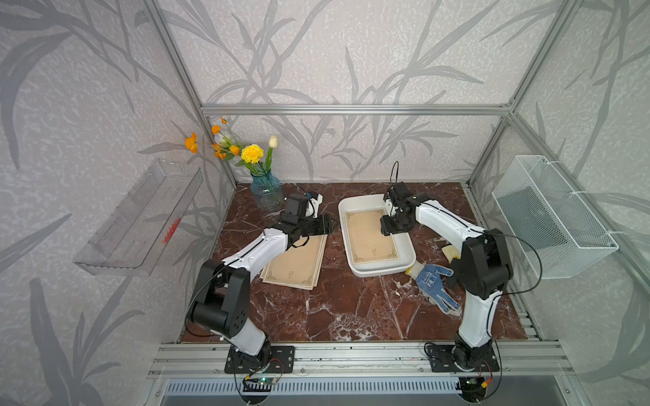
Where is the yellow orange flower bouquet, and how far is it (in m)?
(225, 143), 1.017 m
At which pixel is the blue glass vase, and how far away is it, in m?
(266, 189), 1.038 m
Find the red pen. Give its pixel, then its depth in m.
(173, 226), 0.679 m
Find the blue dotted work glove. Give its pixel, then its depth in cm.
(429, 277), 91.7 cm
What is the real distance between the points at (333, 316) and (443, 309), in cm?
37.4
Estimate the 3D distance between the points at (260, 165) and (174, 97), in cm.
35.1
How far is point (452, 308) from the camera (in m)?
0.849
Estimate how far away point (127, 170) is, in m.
0.665
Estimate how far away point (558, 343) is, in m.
0.784
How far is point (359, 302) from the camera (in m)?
0.865
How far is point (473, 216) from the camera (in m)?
1.099
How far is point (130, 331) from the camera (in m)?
0.674
